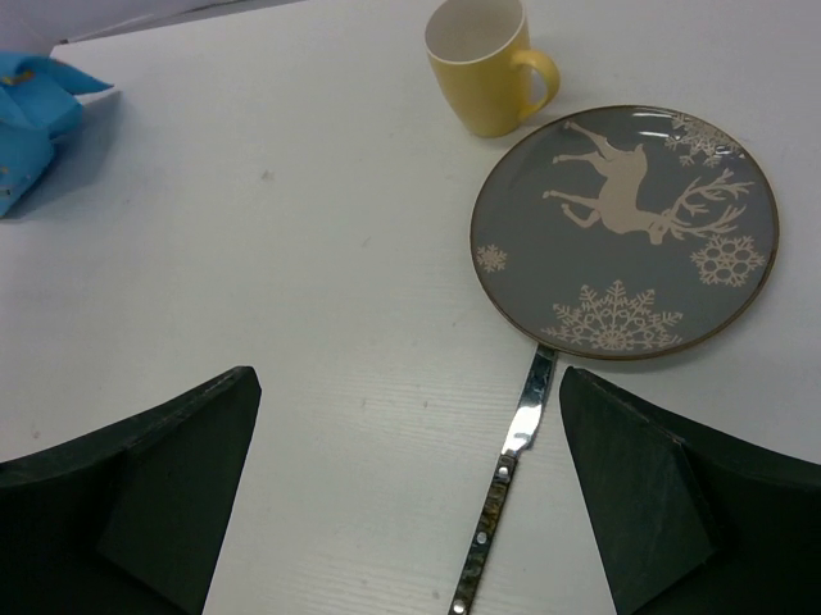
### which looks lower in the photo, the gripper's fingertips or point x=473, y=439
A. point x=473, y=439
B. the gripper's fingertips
A

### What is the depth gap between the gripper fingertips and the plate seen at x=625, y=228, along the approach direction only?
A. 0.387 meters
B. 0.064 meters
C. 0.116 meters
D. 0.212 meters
D

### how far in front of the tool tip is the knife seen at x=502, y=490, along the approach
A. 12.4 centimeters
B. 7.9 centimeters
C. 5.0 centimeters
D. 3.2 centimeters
C

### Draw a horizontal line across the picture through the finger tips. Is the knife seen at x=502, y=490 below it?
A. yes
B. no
A

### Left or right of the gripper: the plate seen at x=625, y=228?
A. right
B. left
A

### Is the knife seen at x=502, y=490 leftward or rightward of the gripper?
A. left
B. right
B

